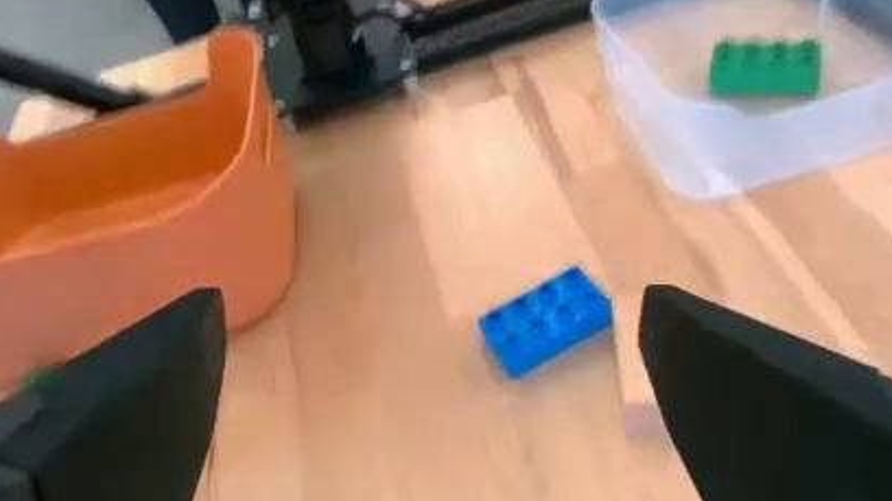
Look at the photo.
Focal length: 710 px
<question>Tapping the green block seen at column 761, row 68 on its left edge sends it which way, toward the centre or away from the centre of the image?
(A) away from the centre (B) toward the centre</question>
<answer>A</answer>
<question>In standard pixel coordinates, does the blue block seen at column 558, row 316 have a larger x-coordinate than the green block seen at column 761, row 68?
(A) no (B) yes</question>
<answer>A</answer>
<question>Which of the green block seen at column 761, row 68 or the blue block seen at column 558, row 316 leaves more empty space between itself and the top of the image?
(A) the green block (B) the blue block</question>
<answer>B</answer>
